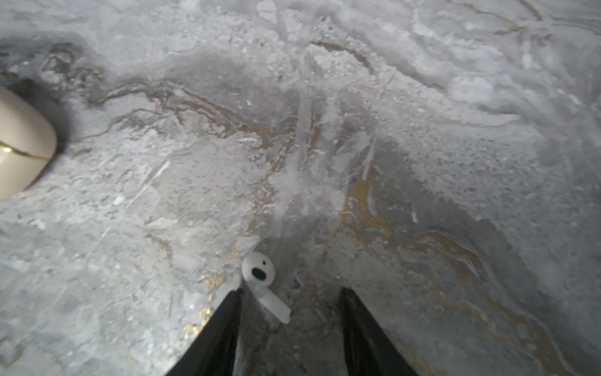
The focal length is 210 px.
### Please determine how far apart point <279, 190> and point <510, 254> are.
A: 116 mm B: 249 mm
A: 116 mm

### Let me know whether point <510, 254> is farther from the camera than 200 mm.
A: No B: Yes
A: No

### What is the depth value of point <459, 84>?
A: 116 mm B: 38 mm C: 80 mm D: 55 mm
A: 116 mm

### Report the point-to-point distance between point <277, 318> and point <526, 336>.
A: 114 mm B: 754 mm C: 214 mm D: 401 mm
A: 114 mm

